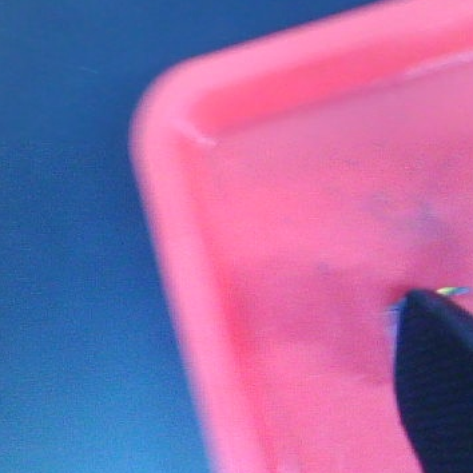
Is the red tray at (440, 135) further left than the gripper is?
Nope.
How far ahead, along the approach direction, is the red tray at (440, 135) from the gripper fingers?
18.3 cm.
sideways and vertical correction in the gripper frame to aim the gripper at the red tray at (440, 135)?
11.2 cm to the right / 2.3 cm down.
